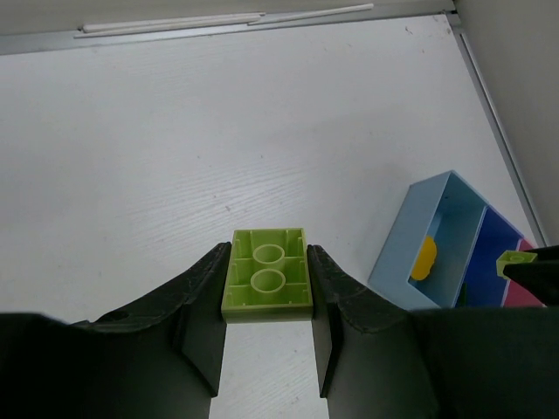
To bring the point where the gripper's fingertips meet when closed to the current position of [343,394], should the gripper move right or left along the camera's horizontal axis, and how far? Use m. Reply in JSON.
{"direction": "right", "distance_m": 0.018}

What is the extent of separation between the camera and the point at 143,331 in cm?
5.7

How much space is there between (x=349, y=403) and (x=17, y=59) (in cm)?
42.6

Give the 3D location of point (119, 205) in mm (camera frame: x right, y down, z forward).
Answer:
(-165, -9, 344)

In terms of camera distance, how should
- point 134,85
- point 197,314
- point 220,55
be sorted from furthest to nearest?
point 220,55, point 134,85, point 197,314

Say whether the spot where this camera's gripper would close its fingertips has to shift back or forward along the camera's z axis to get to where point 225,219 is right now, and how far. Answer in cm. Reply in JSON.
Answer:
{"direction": "forward", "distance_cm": 23.5}

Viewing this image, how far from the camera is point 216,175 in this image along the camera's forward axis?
38.9 cm

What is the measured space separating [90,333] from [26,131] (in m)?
0.371

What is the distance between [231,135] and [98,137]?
142 millimetres

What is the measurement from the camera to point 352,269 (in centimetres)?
43.8

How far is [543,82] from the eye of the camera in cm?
59.1

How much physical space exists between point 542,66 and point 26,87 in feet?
2.480

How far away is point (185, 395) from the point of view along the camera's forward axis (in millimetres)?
79

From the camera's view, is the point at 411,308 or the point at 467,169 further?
the point at 467,169

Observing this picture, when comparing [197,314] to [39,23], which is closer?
[197,314]

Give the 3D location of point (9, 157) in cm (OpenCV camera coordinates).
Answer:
(-25.4, -5.3, 31.4)

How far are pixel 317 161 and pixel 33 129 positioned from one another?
0.310m

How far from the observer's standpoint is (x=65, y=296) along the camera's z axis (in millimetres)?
313

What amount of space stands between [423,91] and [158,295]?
1.870 ft

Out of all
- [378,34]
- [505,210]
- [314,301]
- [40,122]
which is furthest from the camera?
[505,210]

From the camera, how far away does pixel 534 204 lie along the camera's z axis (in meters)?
0.642

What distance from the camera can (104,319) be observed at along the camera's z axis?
0.237 feet

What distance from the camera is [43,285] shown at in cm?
30.7

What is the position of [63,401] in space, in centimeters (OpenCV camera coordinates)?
(-2.7, 2.3, 4.1)

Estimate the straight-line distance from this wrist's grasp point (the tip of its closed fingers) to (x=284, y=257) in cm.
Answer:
1.8

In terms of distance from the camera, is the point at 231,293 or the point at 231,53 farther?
the point at 231,53

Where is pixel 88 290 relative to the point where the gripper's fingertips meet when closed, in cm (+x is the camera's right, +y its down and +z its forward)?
(-17.7, 5.5, 17.1)
